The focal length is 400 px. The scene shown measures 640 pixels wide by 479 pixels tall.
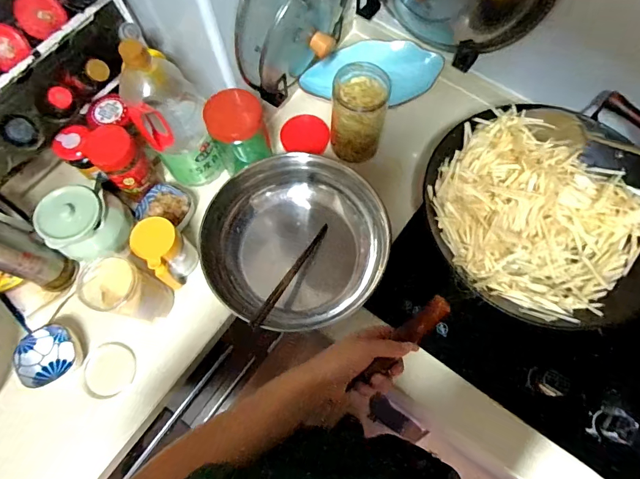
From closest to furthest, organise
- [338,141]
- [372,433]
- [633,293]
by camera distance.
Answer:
[372,433] < [633,293] < [338,141]

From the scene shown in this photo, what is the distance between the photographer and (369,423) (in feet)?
1.504

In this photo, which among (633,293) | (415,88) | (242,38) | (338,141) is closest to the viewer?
(633,293)

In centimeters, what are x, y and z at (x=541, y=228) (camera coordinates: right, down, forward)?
(34.6, -1.7, 62.3)

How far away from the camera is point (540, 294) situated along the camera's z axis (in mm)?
570

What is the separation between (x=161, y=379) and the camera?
0.657 m

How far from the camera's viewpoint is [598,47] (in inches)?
30.90

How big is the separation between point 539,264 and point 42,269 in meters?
0.781

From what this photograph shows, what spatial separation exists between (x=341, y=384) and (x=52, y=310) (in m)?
0.538

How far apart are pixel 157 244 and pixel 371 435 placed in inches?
15.95

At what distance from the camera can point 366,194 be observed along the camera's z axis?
65.8 cm

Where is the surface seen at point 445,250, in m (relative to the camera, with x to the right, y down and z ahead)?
(0.182, 0.016, 0.580)

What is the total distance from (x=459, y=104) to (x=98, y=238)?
756 mm

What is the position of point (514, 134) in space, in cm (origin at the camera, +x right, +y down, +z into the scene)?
(30.9, -16.8, 63.4)

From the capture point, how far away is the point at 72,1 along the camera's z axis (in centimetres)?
58.5

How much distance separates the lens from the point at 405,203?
2.478 feet

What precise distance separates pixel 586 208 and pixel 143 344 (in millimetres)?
738

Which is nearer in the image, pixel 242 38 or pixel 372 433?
pixel 372 433

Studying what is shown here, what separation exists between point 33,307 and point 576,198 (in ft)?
2.976

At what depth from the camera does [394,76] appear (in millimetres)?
816

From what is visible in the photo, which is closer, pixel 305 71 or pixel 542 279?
pixel 542 279

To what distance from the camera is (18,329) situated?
0.665m

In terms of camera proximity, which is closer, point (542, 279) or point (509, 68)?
point (542, 279)
